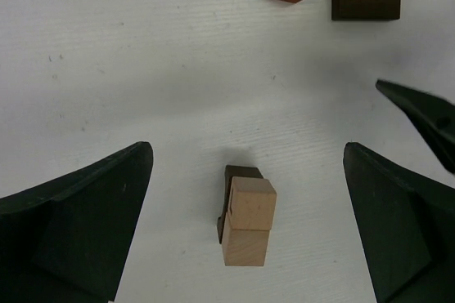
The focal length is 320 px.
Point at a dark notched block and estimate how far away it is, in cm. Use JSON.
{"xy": [356, 1], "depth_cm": 27.1}
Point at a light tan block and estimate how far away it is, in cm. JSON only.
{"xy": [250, 211], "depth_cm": 23.3}
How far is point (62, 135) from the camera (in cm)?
25.3
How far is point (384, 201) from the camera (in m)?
0.102
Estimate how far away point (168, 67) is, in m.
0.262
